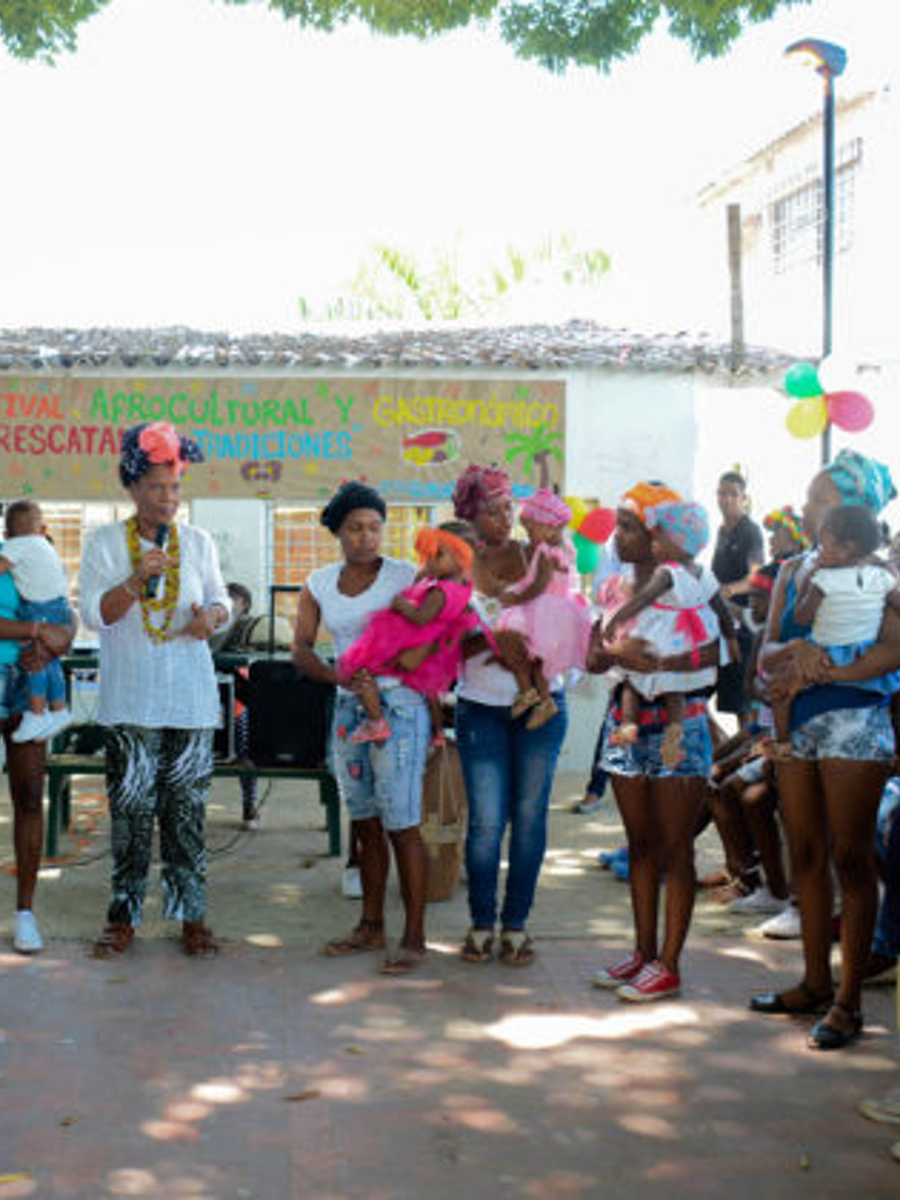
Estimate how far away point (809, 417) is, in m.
8.164
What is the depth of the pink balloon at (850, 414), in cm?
805.5
